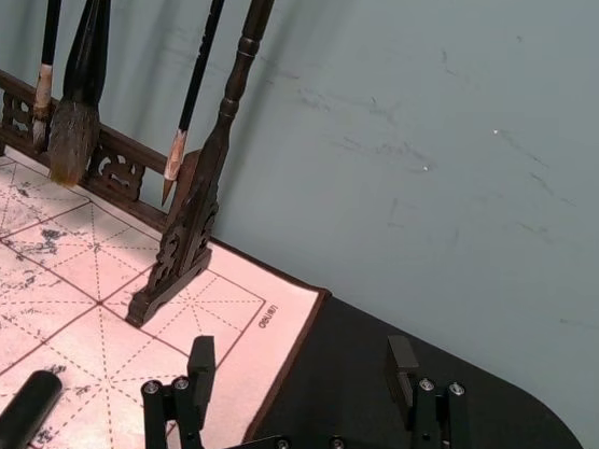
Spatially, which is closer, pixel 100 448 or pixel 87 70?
pixel 100 448

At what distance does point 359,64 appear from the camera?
355 mm

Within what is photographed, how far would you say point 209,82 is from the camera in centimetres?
39.1

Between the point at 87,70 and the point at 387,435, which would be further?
the point at 387,435

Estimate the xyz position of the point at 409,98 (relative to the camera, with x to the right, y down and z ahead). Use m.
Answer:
(0.092, -0.105, 0.355)

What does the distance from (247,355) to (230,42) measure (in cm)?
26.9

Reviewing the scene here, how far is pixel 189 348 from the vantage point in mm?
300

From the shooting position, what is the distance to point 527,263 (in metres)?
0.376

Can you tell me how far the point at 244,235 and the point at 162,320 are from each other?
14.2 centimetres

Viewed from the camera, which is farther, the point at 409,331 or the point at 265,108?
the point at 409,331

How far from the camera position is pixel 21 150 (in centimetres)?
33.6

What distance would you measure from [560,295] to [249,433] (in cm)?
29.1

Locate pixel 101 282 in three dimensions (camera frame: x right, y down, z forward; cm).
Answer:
(-15.2, 4.5, 32.0)

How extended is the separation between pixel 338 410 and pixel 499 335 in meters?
0.190

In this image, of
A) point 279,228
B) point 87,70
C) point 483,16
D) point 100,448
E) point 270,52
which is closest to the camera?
point 100,448

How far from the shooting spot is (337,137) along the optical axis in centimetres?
37.9

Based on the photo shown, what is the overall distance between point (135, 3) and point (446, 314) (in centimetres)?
41.4

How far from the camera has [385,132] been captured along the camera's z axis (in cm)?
36.8

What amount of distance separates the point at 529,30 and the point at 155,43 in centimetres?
31.8

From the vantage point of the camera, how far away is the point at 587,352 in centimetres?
38.9

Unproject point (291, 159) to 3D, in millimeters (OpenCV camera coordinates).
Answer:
(-8, -60, 396)

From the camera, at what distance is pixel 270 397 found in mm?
289

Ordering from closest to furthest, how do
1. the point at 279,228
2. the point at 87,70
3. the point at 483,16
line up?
the point at 87,70, the point at 483,16, the point at 279,228
